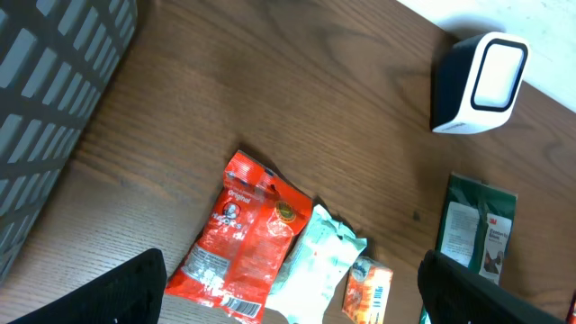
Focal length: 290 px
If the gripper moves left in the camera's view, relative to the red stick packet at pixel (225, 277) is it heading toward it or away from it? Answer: toward it
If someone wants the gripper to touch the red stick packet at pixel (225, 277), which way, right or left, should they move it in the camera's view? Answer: left
